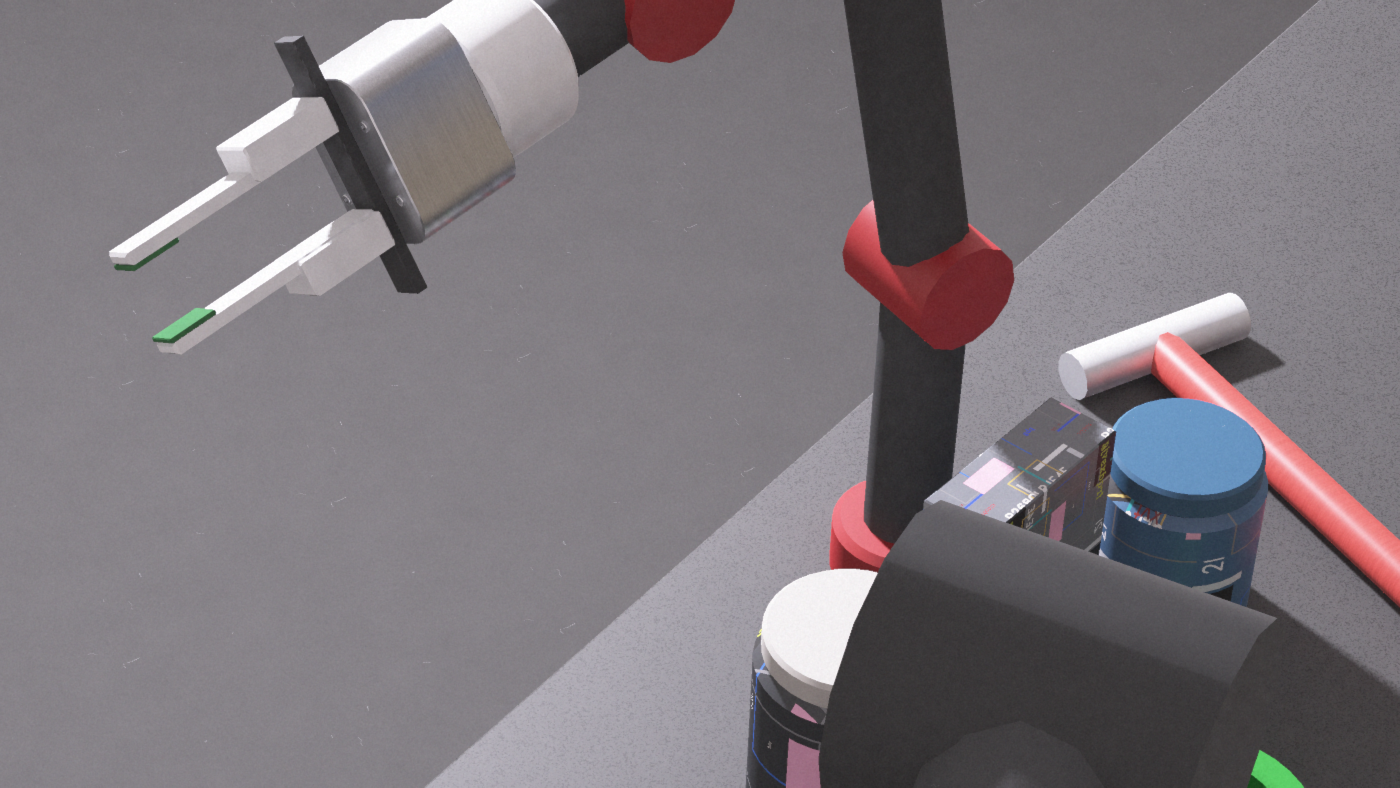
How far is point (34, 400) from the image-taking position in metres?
2.985

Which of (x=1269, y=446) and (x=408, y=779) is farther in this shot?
(x=408, y=779)

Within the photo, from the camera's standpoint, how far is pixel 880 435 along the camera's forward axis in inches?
64.03

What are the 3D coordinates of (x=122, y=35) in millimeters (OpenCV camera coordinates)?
(-593, -368, 3435)

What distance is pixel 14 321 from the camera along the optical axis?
10.073 ft

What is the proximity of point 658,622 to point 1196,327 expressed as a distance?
1.189 feet

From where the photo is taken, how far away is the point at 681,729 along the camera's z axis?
160.8cm

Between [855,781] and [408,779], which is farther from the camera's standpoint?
[408,779]

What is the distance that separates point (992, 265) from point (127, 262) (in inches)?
17.50

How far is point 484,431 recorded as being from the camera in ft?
9.742

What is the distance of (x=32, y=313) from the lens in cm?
308.0

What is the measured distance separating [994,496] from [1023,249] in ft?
5.646

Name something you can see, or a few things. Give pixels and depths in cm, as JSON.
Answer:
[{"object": "jar", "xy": [1187, 496], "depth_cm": 159.4}]

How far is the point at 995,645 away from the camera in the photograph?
1021 millimetres

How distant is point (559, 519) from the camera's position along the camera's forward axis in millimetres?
2882

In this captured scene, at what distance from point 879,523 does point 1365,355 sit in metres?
0.344

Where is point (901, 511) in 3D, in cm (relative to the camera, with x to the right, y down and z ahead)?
(9.9, 5.8, 164.8)

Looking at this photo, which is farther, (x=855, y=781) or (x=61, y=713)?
(x=61, y=713)
